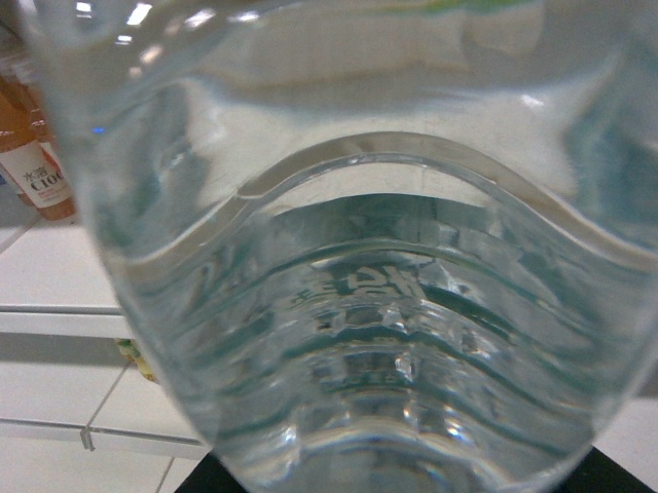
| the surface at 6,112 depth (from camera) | 487 millimeters |
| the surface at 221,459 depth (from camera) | 79 millimeters |
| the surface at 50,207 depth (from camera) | 556 millimeters |
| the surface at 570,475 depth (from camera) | 69 millimeters |
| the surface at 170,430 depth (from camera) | 616 millimeters |
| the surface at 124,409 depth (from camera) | 658 millimeters |
